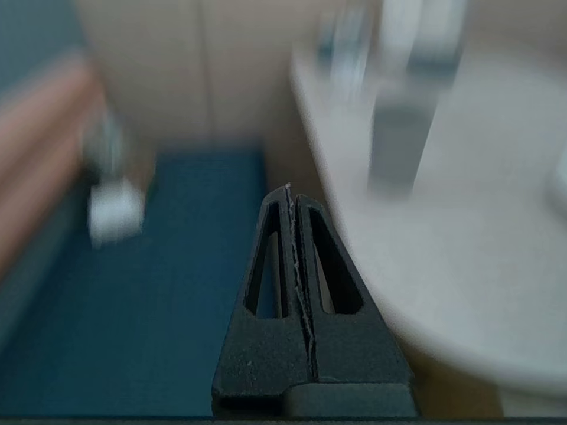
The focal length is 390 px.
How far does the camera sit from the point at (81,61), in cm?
99.3 cm.
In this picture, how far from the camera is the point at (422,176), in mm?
551 mm.
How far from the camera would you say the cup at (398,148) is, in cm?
49.3 cm.
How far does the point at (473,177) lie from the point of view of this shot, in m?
0.552 m.
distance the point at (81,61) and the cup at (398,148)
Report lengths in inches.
35.8 in.
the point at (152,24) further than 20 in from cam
Yes.
